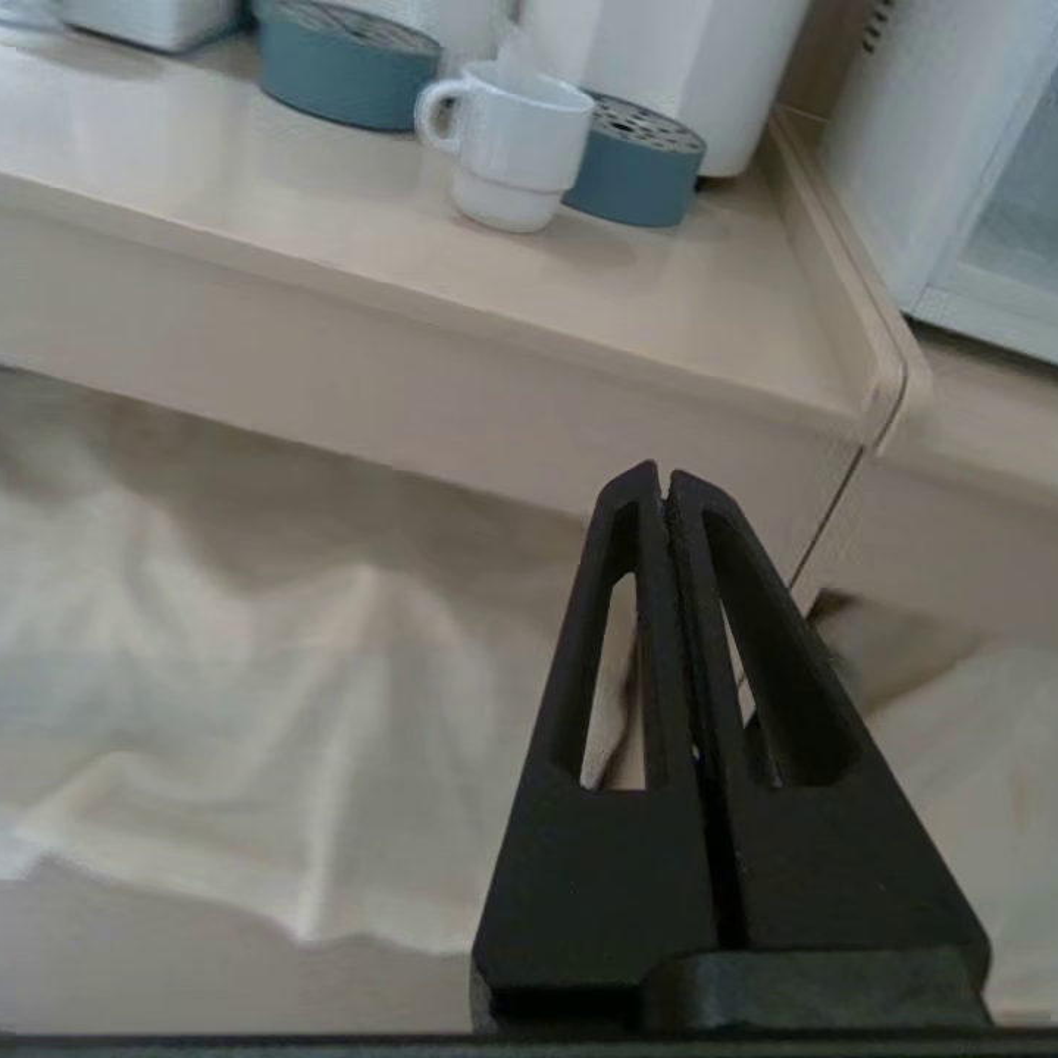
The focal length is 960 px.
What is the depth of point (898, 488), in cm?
49.8
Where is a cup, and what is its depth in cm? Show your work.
Pixel: (510, 141)
Endpoints: (448, 78), (563, 194)
Span in the image = sqrt((563 - 448)^2 + (194 - 78)^2) = 163 px
Real span ≈ 8.3 cm
Depth = focal length * real span / span in the image = 960 * 8.3 / 163 = 48.9 cm
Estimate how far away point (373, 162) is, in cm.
57.2
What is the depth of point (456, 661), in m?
0.721
